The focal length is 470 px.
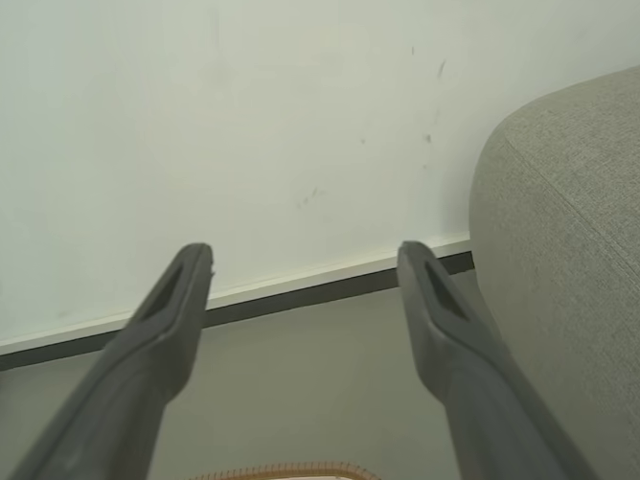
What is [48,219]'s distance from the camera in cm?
70.8

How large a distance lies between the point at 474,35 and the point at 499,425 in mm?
596

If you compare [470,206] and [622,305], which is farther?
[470,206]

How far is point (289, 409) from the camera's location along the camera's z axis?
2.140 feet

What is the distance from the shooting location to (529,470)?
0.06 metres

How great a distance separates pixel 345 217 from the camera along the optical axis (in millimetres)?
705

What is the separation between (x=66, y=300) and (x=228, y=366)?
308 millimetres

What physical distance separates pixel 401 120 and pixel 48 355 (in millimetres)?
754

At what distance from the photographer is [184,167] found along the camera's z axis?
662mm

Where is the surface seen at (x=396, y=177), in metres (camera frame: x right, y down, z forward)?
(0.110, -0.093, 0.670)

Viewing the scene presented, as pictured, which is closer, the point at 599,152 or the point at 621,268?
the point at 621,268

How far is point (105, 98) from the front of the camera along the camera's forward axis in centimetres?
61.0

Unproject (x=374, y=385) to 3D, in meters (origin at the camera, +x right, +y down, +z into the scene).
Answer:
(0.075, 0.199, 0.644)

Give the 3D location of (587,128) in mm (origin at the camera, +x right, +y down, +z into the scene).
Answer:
(228, -96, 390)

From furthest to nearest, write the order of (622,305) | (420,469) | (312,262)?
(312,262)
(420,469)
(622,305)

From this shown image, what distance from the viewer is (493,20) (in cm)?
55.8

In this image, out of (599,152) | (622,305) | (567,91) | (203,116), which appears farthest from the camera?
(203,116)

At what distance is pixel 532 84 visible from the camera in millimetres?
599

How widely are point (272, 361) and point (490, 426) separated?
690 mm

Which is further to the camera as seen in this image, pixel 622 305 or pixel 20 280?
pixel 20 280

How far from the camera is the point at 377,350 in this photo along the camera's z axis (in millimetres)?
693

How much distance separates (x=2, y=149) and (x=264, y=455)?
1.833ft

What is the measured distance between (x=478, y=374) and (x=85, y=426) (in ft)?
0.20
